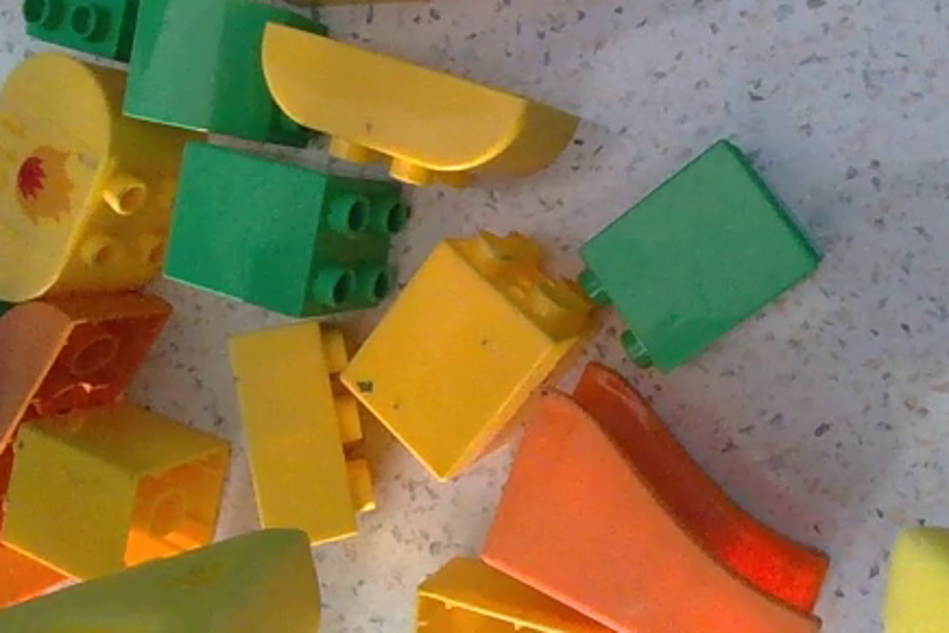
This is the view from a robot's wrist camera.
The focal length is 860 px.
Prompt: Someone directly in front of the camera, looking back at it, wants to face the orange ramp. Should they turn right or left?
Response: left

Prompt: Trimming the image upward from its lower edge, which of the orange ramp or the green block at (699, 252) is the last to be trimmed off?
Response: the green block

Prompt: In a coordinate system for this image where y increases upward, would the green block at (699, 252) get a higher y value than the orange ramp?
Response: yes

